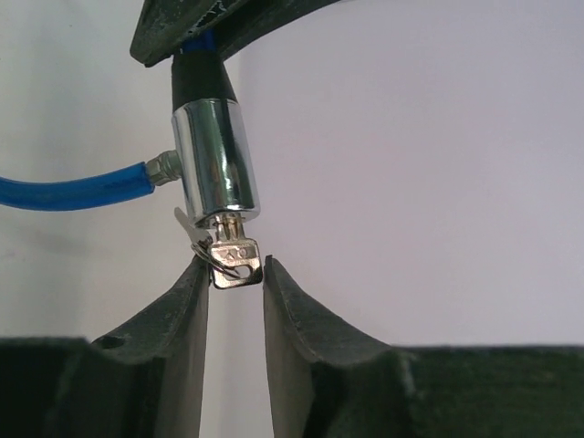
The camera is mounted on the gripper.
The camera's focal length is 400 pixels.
Laterally, the cylinder lies away from the gripper tips by 6 mm left.
